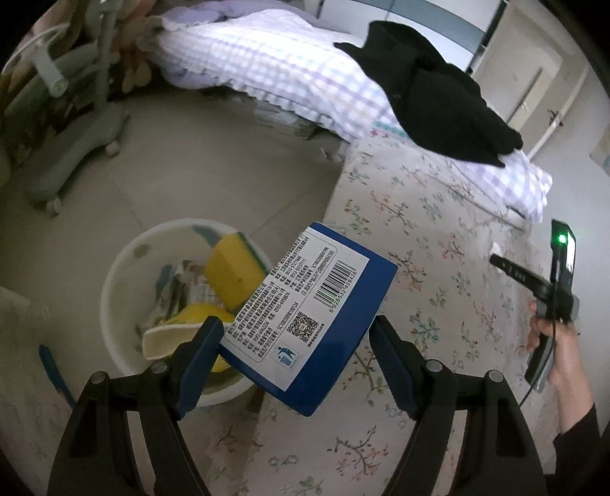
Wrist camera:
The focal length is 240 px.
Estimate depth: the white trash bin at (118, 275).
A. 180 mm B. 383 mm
A. 180 mm

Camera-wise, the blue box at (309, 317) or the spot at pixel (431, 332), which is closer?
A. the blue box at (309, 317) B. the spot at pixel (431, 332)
A. the blue box at (309, 317)

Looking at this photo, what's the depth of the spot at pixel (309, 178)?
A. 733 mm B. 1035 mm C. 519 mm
A. 733 mm

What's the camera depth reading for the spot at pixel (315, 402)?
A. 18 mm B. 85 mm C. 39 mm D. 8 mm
B. 85 mm

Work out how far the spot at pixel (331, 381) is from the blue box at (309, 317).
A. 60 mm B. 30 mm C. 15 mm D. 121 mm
B. 30 mm

